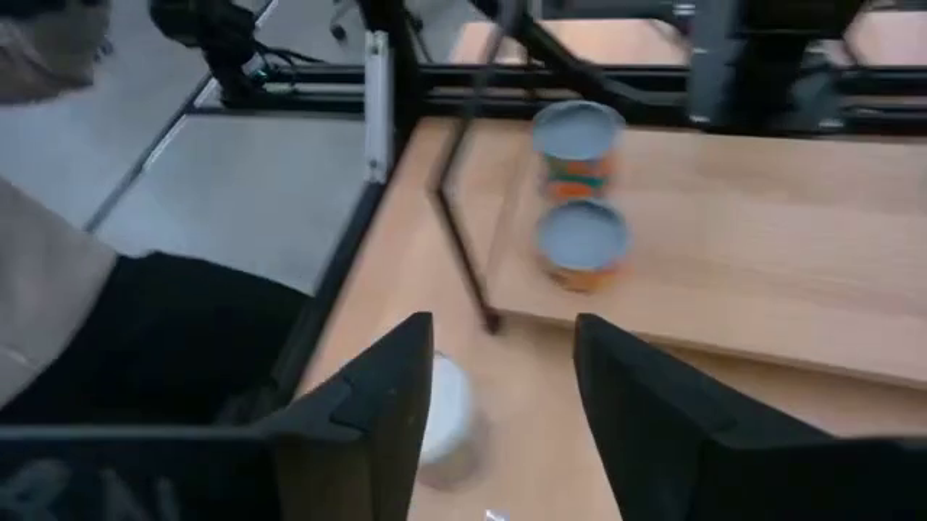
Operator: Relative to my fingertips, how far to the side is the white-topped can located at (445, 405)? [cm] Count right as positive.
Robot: -2.2
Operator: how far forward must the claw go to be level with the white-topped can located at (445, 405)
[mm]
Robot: 122
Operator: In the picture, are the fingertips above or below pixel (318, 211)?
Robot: below
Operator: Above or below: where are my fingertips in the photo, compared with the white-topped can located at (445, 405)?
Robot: above
